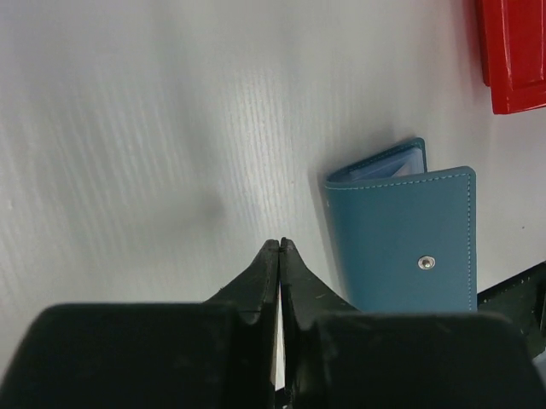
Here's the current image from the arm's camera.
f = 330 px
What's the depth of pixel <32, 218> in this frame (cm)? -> 14
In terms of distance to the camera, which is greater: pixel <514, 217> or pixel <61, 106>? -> pixel <514, 217>
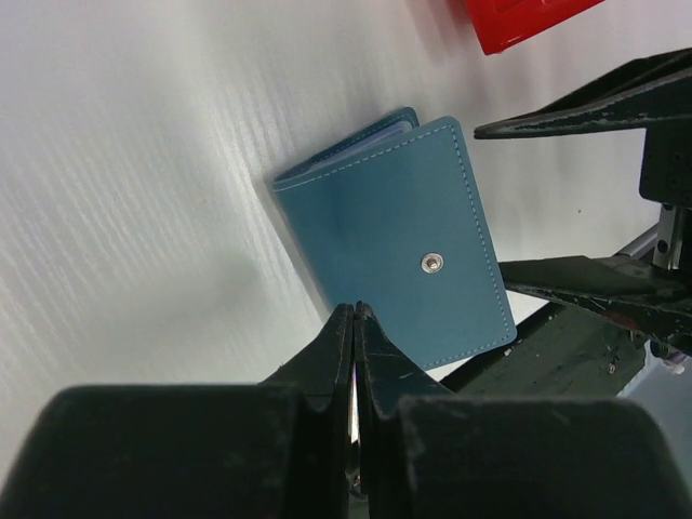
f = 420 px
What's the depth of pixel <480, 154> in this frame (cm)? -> 23
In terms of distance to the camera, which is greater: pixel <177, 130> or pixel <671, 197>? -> pixel <671, 197>
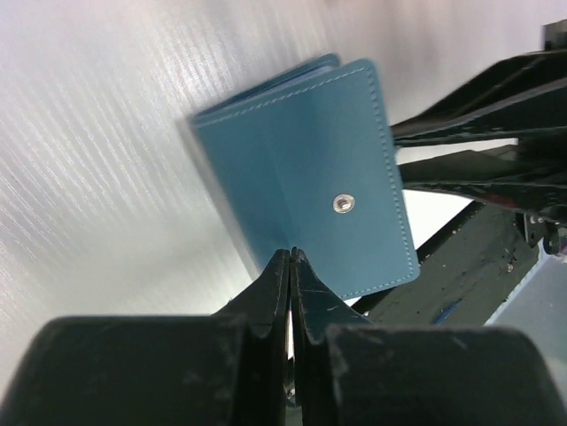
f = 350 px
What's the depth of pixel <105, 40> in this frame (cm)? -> 12
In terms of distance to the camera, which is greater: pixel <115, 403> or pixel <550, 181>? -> pixel <550, 181>
